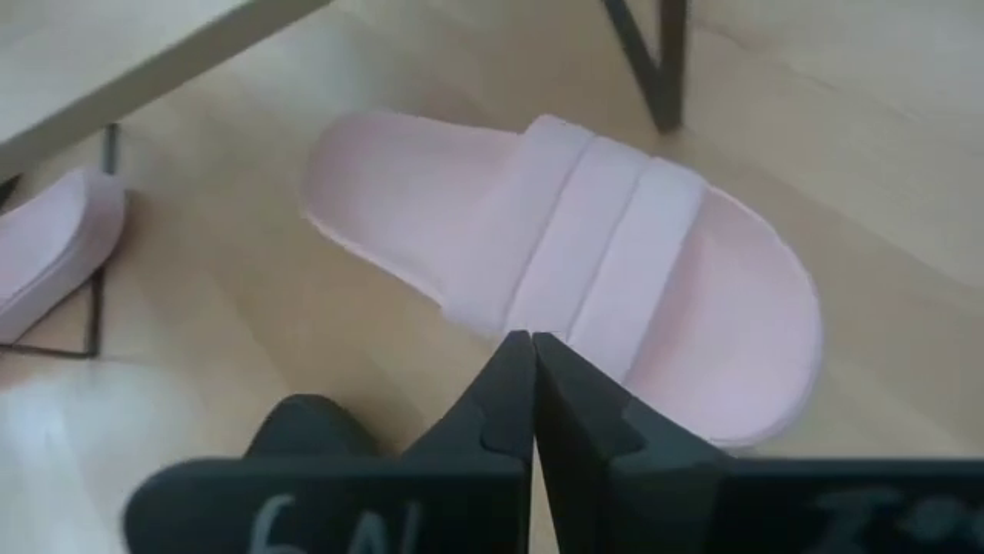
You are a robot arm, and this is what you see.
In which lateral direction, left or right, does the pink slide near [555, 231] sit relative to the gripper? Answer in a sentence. To grasp the pink slide near [555, 231], the jaws have to slide right.
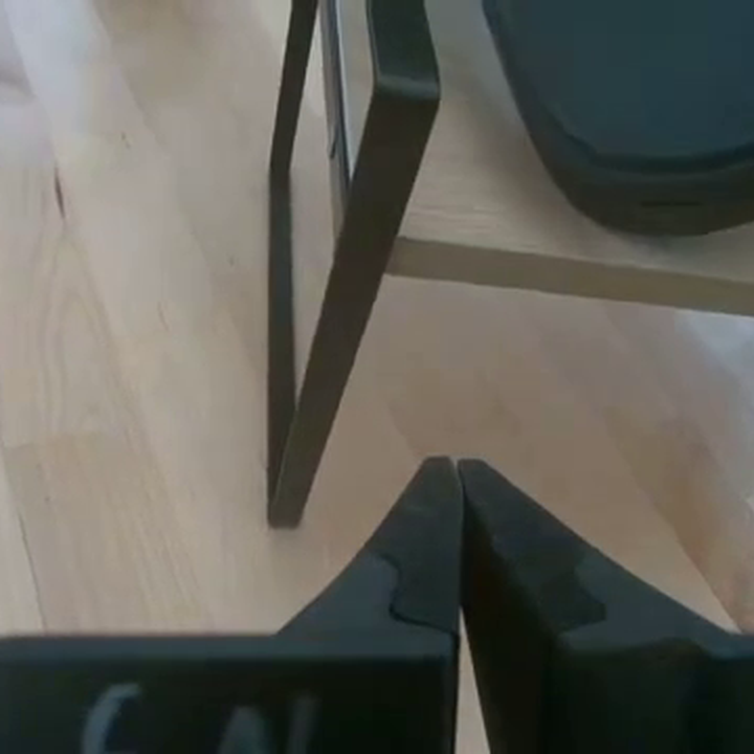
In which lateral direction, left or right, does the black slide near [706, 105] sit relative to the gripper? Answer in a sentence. To grasp the black slide near [706, 105], the jaws have to slide right.
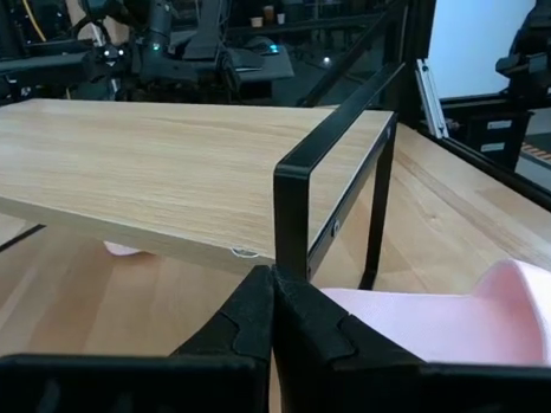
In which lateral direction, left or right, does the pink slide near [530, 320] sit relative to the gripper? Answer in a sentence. To grasp the pink slide near [530, 320], the jaws have to slide right.
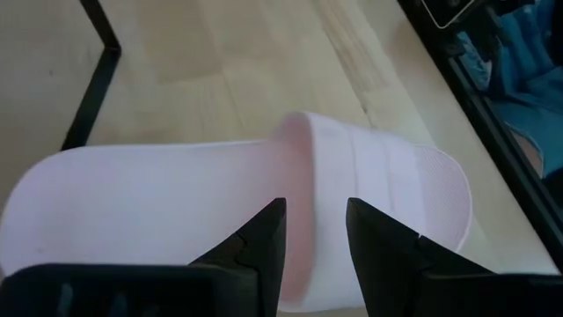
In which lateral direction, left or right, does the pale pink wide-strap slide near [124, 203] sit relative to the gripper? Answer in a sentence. To grasp the pale pink wide-strap slide near [124, 203], the jaws have to slide left.
